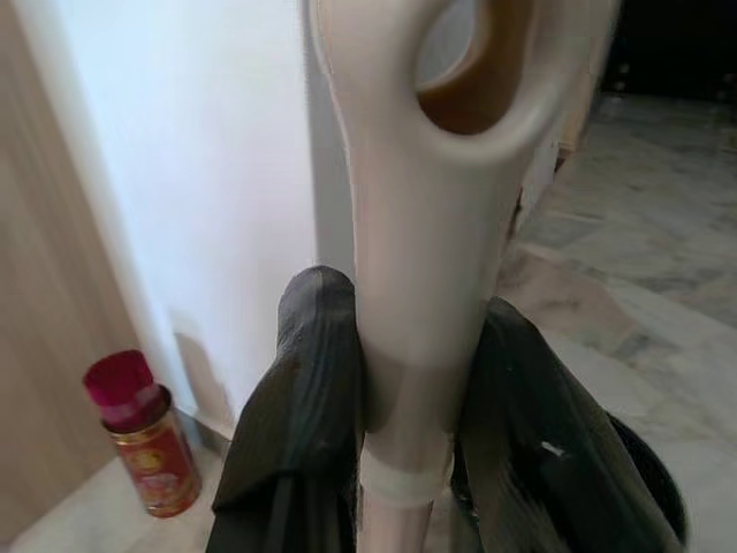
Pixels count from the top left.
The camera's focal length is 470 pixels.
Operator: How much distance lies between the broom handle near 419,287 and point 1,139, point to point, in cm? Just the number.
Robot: 80.4
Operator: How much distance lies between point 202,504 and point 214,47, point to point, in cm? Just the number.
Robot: 78.2
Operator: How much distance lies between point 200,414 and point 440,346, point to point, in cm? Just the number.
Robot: 94.8
